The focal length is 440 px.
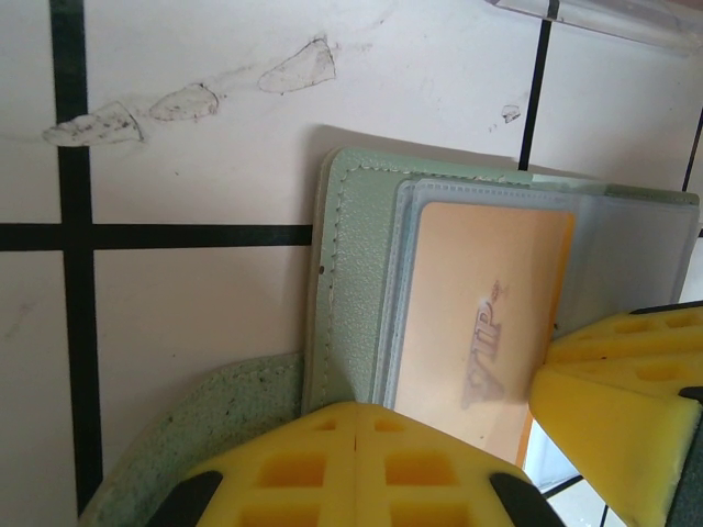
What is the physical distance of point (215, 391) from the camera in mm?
80

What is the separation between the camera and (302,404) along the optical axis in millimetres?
90

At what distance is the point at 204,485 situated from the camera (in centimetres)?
6.1

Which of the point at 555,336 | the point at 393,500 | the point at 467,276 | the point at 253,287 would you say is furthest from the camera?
the point at 555,336

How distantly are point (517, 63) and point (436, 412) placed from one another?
8.8cm

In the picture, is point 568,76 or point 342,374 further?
point 568,76

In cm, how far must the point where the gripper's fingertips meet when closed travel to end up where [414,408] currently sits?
1.8

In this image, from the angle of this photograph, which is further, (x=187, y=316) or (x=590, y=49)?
(x=590, y=49)

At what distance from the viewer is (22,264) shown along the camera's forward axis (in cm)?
6.1

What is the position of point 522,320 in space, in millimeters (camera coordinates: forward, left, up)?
(121, -48, -15)

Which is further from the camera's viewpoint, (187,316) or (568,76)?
(568,76)

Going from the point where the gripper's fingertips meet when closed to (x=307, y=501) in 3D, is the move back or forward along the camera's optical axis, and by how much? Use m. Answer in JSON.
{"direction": "back", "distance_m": 0.035}

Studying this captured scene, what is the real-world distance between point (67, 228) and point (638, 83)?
0.157 metres

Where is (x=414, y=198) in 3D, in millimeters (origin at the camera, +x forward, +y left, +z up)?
(92, -14, 14)

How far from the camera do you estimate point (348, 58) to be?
0.080 meters

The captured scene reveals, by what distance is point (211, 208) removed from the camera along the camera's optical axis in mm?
73

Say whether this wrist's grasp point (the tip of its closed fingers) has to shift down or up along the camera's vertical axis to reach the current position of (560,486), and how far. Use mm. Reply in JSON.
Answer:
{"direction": "down", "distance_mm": 51}

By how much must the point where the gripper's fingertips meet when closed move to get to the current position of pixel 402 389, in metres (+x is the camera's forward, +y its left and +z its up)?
(0.008, -0.011, 0.005)

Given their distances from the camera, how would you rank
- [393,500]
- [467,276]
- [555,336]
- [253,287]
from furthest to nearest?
[555,336] → [467,276] → [253,287] → [393,500]

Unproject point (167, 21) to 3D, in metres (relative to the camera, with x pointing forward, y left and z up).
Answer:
(0.063, 0.027, 0.036)

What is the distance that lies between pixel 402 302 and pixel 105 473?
64 millimetres

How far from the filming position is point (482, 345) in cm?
11.4

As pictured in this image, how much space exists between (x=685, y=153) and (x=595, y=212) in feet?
0.207

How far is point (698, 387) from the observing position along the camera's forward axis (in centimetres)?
8.9

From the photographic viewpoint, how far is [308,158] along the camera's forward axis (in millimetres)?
80

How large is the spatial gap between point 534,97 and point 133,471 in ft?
0.395
